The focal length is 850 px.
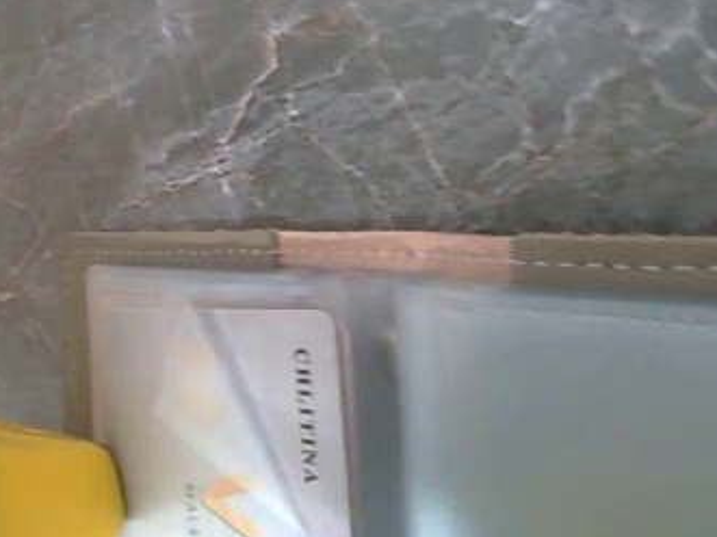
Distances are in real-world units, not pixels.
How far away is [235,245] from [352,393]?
0.033 metres

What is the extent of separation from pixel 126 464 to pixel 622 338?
9.4 cm

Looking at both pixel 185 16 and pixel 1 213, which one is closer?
pixel 185 16

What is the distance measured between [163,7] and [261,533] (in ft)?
0.281

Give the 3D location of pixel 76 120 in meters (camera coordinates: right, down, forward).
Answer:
(-0.054, -0.028, 0.158)

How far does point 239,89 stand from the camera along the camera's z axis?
0.129 metres

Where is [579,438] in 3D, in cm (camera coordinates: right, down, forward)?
(2.5, 2.0, 10.0)

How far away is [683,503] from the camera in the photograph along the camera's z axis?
9.4 centimetres

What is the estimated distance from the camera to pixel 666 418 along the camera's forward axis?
9.4 cm

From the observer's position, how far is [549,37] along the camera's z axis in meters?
0.097

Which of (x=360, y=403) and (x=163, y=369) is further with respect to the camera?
(x=163, y=369)

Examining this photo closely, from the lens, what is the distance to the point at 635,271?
0.094m

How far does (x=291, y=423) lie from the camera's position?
0.122 meters

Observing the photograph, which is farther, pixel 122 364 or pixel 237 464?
pixel 122 364

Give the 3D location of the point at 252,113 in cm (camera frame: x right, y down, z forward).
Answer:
(-1.6, -2.3, 12.8)

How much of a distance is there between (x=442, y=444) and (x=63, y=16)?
108 millimetres

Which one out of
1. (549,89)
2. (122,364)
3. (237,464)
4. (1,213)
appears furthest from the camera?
(1,213)

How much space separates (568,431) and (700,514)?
0.052ft

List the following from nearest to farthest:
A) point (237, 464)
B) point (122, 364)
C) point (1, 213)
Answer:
point (237, 464) → point (122, 364) → point (1, 213)

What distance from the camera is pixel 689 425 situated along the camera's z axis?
0.092m

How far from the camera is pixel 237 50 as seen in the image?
0.129 m

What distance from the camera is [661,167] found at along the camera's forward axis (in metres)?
0.091

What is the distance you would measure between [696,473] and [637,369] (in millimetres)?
12
